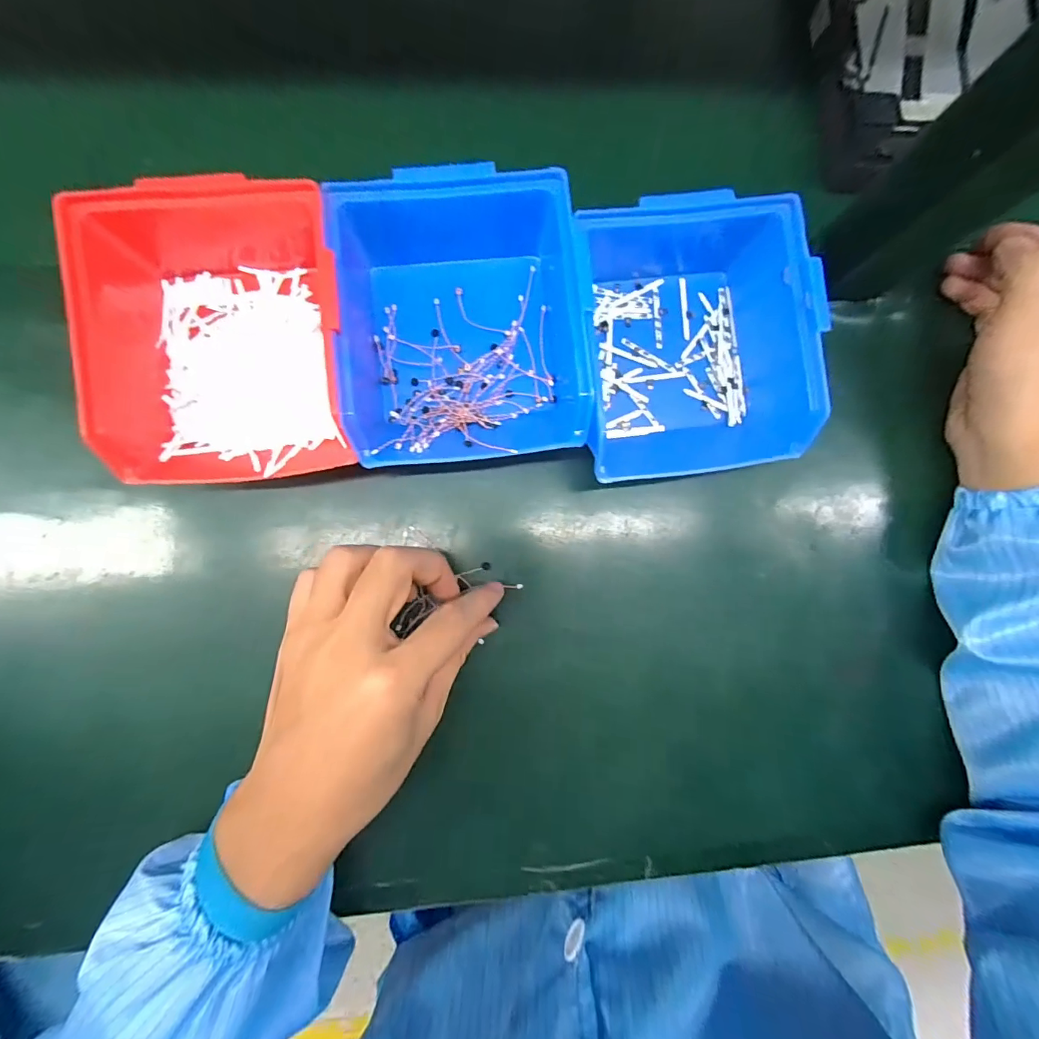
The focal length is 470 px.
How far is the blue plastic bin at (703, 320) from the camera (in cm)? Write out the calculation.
Edge pixels: (709, 190), (709, 473)
True size ≈ 16.1 cm
Apparent size = 473 - 190 = 283 px
Depth = focal length · true size / apparent size = 470 · 16.1 / 283 = 26.7 cm
